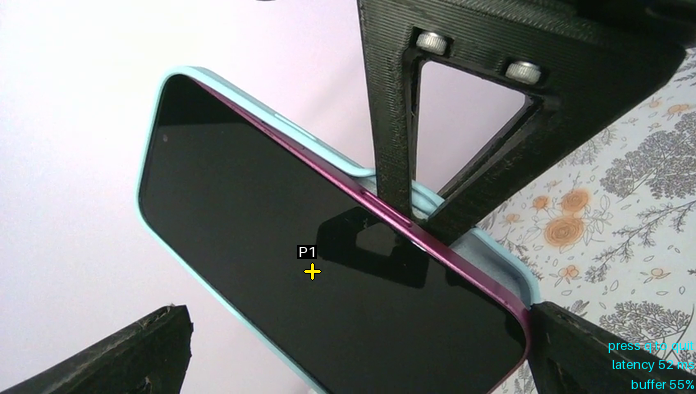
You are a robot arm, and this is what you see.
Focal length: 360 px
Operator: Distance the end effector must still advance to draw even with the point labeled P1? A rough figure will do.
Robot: 20 millimeters
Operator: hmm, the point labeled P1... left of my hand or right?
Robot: left
